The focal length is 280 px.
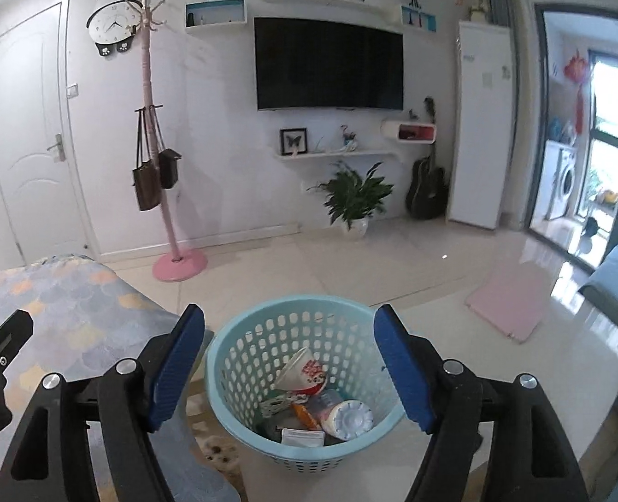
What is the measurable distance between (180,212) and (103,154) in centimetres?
68.0

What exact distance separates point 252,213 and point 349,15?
61.65 inches

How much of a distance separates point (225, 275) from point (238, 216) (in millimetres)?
476

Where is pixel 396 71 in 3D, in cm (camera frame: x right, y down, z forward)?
(64.0, -125.3, 164.7)

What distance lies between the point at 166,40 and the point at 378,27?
4.690 ft

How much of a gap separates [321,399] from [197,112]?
5.449 feet

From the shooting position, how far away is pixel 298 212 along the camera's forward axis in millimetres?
2007

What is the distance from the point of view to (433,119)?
1.967m

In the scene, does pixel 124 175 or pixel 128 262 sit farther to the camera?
pixel 128 262

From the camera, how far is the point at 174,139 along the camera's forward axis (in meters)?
1.514

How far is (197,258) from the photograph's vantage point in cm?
170.6

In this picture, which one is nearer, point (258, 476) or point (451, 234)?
point (258, 476)

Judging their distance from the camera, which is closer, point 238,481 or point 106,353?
point 106,353

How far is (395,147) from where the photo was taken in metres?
1.987

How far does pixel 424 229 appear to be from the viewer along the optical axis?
209.7cm

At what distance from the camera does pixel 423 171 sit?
2086mm

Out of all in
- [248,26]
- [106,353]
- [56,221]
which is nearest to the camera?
[106,353]

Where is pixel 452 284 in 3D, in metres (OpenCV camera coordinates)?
(0.839, 0.198, 1.499)

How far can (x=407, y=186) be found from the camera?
2182 millimetres

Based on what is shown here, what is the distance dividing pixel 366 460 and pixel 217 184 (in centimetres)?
171.3

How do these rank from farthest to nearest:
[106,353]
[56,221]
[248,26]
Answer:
[56,221] → [248,26] → [106,353]

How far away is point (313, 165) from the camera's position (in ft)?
6.150

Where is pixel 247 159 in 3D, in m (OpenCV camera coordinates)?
(-0.388, -0.586, 1.719)
